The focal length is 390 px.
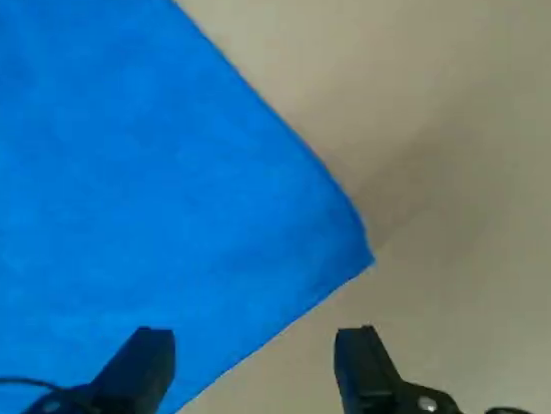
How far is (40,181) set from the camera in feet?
0.893

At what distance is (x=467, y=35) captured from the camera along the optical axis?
24.3cm

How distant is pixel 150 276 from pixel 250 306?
79 mm

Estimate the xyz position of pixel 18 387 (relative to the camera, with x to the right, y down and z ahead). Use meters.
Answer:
(-0.212, 0.149, 0.319)

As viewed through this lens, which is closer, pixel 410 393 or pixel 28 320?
pixel 410 393

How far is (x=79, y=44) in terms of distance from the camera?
24.8cm

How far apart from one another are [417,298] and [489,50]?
0.591 feet

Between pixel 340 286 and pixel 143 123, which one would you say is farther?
pixel 340 286

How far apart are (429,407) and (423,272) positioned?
8.34 inches

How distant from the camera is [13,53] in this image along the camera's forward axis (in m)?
0.250

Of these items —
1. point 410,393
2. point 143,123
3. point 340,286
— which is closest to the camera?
point 410,393

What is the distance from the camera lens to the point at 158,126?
26.1cm

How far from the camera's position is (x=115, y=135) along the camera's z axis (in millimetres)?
263

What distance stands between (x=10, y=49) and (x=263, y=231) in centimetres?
20.1

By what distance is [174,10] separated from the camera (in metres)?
0.242

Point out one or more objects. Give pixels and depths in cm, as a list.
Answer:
- blue towel (110,190): 27.4 cm

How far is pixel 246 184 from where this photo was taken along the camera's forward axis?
0.892 feet

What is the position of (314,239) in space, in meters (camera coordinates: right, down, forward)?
(0.028, 0.024, 0.282)
